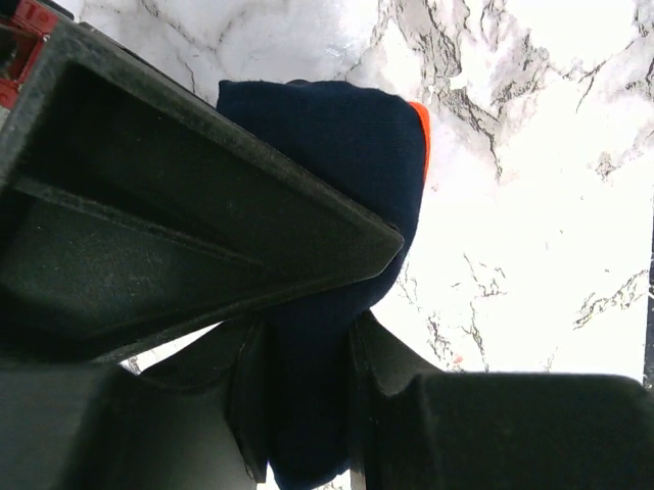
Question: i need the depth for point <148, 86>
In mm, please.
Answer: 64

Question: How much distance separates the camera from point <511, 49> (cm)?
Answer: 16

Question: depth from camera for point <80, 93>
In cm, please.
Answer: 6

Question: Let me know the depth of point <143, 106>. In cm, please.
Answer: 7

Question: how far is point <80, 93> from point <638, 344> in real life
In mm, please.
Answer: 247

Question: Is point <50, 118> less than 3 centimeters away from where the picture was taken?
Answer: No

